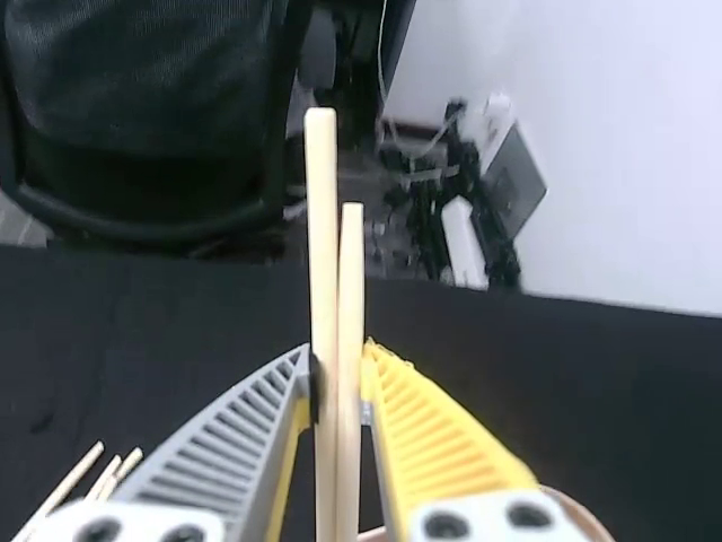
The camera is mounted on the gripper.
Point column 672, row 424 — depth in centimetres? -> It's about 48.4 centimeters away.
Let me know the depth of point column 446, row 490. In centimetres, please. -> 8.5 centimeters.
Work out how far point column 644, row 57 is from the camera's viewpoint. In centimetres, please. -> I'd estimate 93.7 centimeters.
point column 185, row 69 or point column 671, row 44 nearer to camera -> Looks like point column 185, row 69.
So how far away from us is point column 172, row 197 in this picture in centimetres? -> 85.0 centimeters.
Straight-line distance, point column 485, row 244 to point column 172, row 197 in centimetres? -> About 78.5 centimeters apart.
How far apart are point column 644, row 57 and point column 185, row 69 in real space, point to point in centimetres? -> That's roughly 80.7 centimeters.
